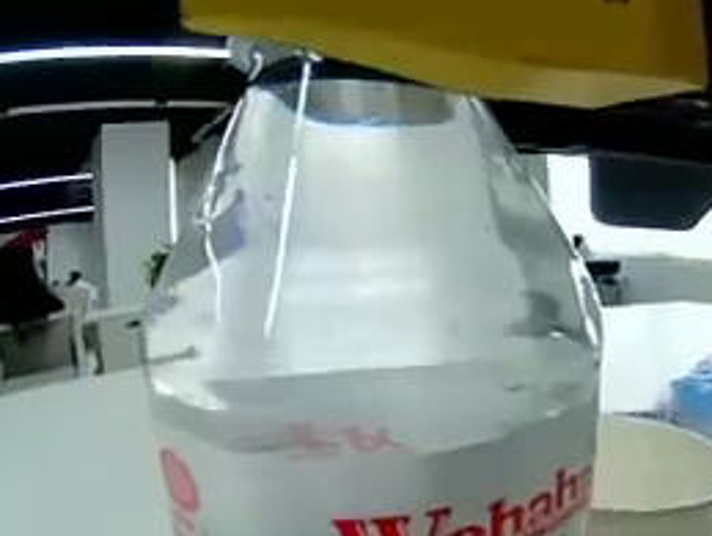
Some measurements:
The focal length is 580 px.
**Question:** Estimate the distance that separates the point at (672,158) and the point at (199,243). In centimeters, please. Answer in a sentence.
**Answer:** Going straight from the point at (672,158) to the point at (199,243) covers 9.0 centimetres.

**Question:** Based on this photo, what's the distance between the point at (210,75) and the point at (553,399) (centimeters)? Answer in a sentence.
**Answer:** The vector from the point at (210,75) to the point at (553,399) has a length of 546.3 centimetres.

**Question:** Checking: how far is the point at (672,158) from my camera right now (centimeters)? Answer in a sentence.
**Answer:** The camera sees the point at (672,158) at a depth of 10.4 centimetres.

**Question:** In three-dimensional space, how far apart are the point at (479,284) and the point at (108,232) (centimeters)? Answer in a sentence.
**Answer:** The segment joining the point at (479,284) and the point at (108,232) has a length of 534.2 centimetres.

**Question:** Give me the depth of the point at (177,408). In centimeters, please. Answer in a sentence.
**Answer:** The camera sees the point at (177,408) at a depth of 6.3 centimetres.

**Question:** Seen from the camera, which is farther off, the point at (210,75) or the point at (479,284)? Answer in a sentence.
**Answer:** Comparing the point at (210,75) with the point at (479,284), the object at greater depth is the point at (210,75).

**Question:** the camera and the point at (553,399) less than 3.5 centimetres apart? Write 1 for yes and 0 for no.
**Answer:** 0

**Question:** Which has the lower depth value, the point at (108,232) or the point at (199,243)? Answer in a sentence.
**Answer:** Checking the point at (108,232) against the point at (199,243), the one with less depth is the point at (199,243).

